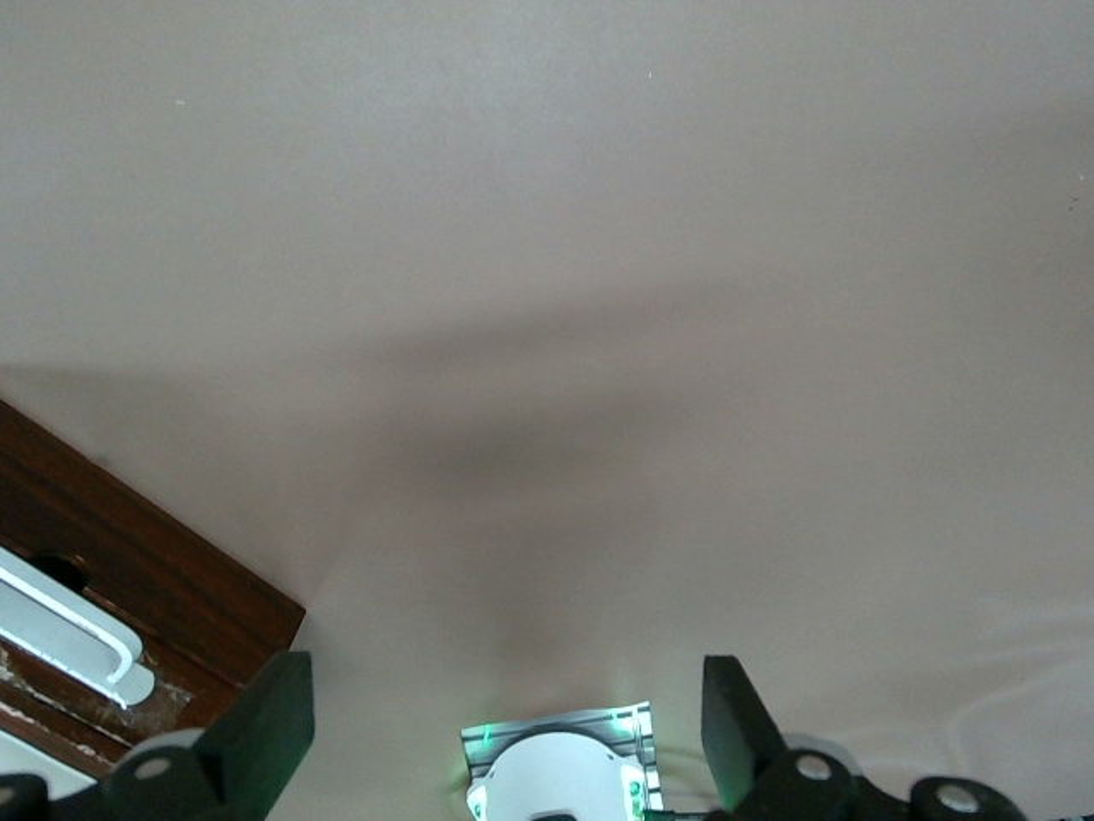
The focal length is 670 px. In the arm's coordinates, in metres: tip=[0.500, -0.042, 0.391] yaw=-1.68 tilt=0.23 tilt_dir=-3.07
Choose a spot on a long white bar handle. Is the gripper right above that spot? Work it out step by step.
Long white bar handle: at (77, 628)
Spot straight below the gripper: (511, 297)
Error right in the picture ≈ -0.292 m
Error up in the picture ≈ -0.179 m
Picture right, in the arm's axes = (cos(yaw), sin(yaw)) = (cos(-1.68), sin(-1.68)) = (-0.109, -0.994)
Picture up, in the arm's axes = (-sin(yaw), cos(yaw)) = (0.994, -0.109)
Move = error right * picture right + error up * picture up = -0.292 * (-0.109, -0.994) + (-0.179) * (0.994, -0.109) = (-0.146, 0.310) m
Goal = tip + move = (0.500, -0.042) + (-0.146, 0.310) = (0.354, 0.268) m
Distance to move = sqrt((-0.146)^2 + 0.310^2) = 0.343 m
Lined up (within 0.02 m)? 0.343 >= 0.02, so no
